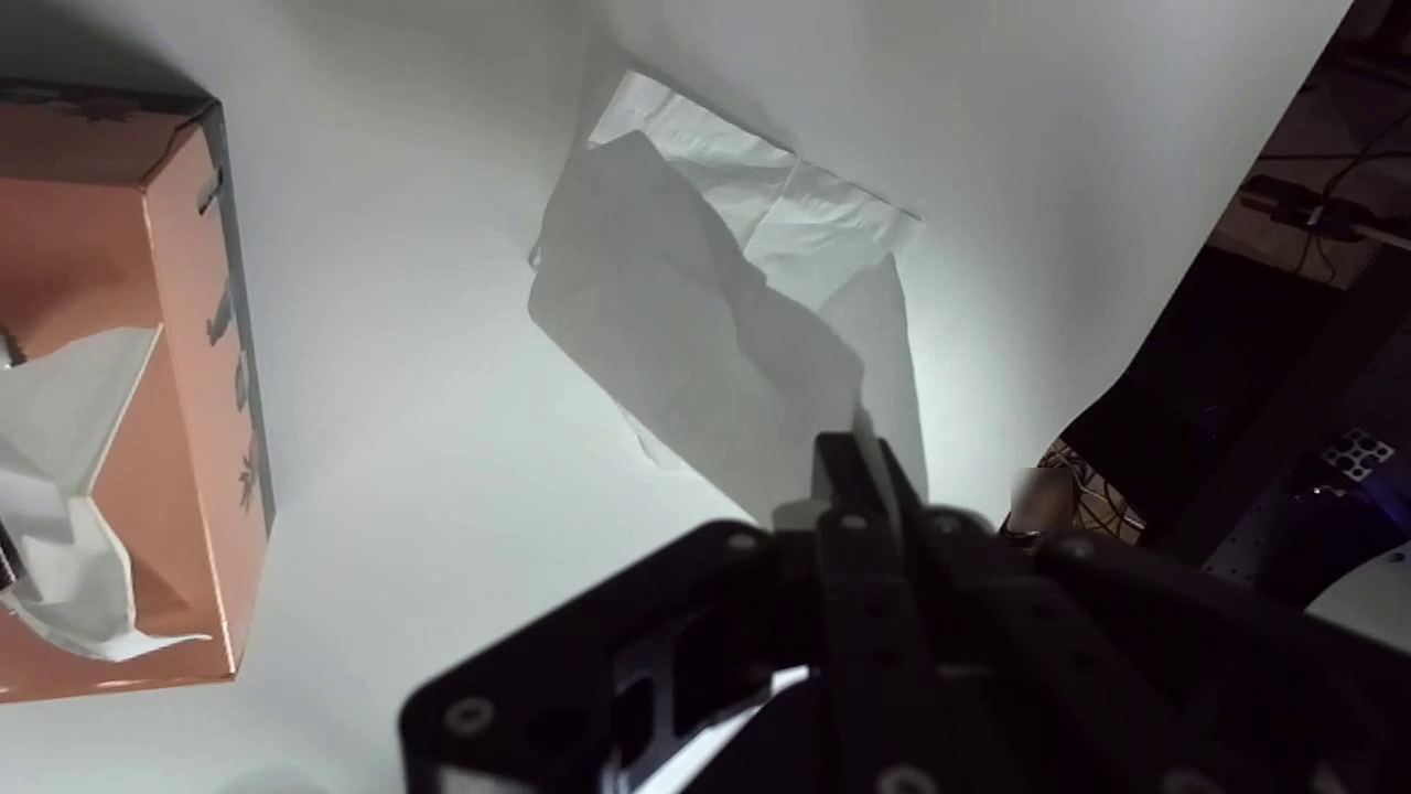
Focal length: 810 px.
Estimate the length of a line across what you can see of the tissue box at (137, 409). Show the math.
True size ≈ 25.4 cm
Opposite edges: (137, 93), (137, 688)
Size in the image = 688 − 93 = 595 px
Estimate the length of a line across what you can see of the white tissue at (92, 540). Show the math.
True size ≈ 10.8 cm
Opposite edges: (62, 348), (111, 660)
Size in the image = √((111 − 62)² + (660 − 348)²) = 316 px
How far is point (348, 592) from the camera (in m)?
0.517
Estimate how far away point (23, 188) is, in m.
0.249
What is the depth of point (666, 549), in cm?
11.8
